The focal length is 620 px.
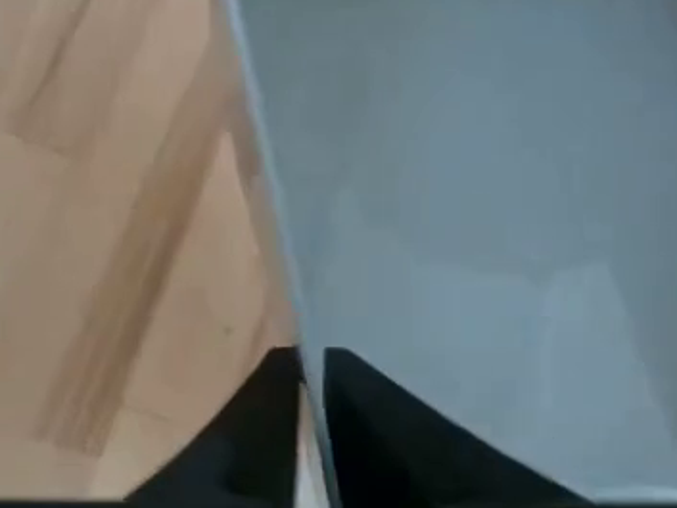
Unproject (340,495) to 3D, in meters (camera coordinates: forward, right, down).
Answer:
(0.091, 0.000, 0.035)

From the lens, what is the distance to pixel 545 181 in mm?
190

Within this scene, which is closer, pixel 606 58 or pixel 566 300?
pixel 566 300

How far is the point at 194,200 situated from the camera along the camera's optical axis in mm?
247

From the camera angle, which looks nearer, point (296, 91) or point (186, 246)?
point (296, 91)

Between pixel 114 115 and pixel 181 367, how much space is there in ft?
0.334

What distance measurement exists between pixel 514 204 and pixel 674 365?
63 mm

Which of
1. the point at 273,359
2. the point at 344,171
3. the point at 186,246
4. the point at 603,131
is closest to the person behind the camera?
the point at 273,359

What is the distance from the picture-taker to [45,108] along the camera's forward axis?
219 millimetres

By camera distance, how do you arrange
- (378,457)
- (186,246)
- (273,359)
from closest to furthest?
(378,457) → (273,359) → (186,246)

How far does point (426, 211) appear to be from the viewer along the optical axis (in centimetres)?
17.6

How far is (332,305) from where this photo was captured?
0.524 feet

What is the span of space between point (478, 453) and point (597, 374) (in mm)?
124

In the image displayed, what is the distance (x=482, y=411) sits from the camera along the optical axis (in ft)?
0.549

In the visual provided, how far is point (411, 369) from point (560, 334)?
46mm

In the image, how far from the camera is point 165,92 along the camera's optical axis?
0.804ft

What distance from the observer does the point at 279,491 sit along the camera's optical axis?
6.0 cm

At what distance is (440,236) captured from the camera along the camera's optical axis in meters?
0.175

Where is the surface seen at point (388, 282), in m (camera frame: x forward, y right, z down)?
(0.168, 0.012, 0.008)

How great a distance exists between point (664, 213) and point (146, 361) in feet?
0.590

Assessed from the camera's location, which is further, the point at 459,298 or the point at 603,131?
the point at 603,131

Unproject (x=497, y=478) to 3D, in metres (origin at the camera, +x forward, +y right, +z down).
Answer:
(0.064, 0.016, 0.022)

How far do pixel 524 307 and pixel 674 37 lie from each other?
0.343 ft
